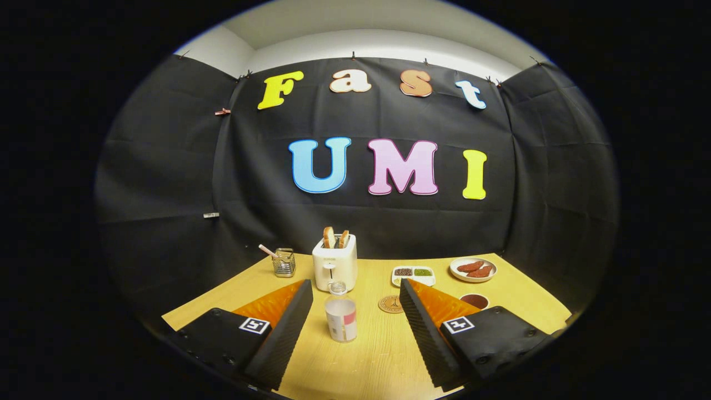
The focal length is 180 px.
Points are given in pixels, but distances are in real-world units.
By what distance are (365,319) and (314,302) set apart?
15.7 centimetres

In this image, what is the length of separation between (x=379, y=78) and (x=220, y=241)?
141.2cm

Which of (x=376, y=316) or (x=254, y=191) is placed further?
(x=254, y=191)

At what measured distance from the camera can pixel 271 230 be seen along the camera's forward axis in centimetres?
84.4

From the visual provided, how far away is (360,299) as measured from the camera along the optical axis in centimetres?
46.4

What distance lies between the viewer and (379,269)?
2.162 feet

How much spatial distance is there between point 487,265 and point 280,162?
1.077m

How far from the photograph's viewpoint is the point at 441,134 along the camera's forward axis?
807 millimetres

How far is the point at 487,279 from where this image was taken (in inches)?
18.34

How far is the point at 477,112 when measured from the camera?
799 millimetres

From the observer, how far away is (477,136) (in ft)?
2.657

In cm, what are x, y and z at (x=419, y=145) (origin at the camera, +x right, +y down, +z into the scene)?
(28.5, -34.3, 80.6)

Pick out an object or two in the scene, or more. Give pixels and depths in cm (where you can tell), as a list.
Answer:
- white toaster (334,265): 46.8 cm
- round brown coaster (391,304): 42.8 cm
- small clear bottle (340,313)
- cup (474,300): 30.1 cm
- wooden table (366,355)
- wire holder (284,263)

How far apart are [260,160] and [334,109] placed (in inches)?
18.84

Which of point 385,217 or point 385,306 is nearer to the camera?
point 385,306

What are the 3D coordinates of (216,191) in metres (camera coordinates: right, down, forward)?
(-0.809, -0.100, 0.788)

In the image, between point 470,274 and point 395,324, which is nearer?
point 395,324

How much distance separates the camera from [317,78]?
0.770 m
